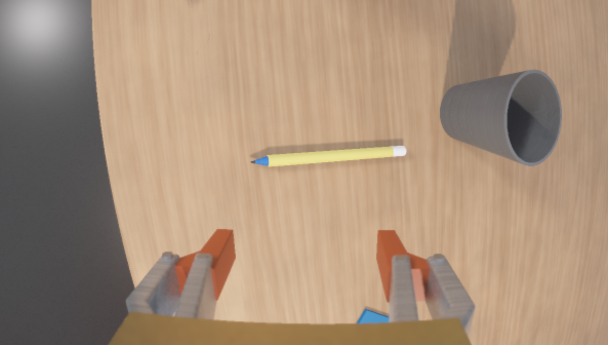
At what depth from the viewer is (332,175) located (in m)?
0.353

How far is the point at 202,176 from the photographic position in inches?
12.41

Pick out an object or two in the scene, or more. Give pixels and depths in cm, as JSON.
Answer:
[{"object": "cup", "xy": [487, 114], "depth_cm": 30.6}, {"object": "pen", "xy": [330, 156], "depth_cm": 33.9}]

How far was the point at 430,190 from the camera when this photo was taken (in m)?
0.393

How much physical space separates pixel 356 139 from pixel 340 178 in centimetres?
3.7

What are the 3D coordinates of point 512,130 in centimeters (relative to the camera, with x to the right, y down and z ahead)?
(20.5, -4.0, 35.7)

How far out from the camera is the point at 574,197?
0.492 meters

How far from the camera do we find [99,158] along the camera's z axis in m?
0.902

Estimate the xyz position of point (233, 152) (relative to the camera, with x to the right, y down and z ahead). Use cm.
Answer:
(-5.7, -1.6, 32.0)

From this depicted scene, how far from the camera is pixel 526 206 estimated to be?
452 millimetres

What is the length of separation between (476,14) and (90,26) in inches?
33.93

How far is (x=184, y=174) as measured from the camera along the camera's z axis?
310mm

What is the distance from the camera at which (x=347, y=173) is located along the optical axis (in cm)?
35.8
